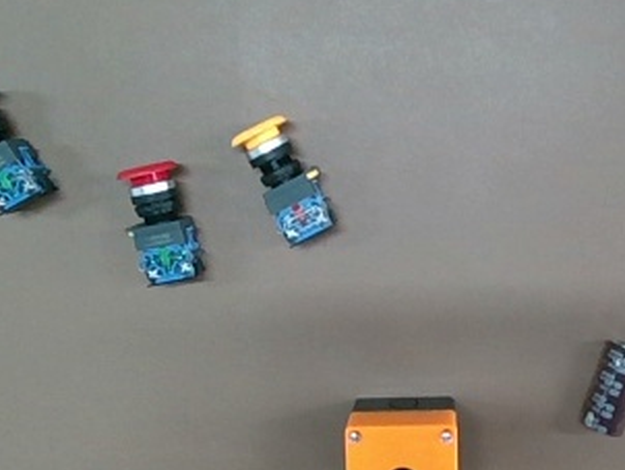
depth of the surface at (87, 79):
57.2 centimeters
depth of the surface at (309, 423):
57.3 centimeters
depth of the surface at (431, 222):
54.6 centimeters
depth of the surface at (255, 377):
57.6 centimeters
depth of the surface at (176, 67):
56.2 centimeters
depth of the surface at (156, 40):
56.2 centimeters
